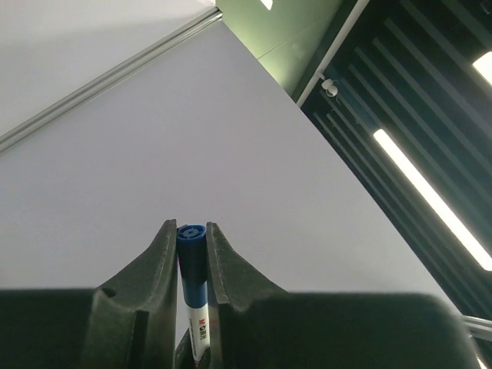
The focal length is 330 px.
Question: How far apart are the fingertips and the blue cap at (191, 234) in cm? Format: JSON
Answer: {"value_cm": 2.3}

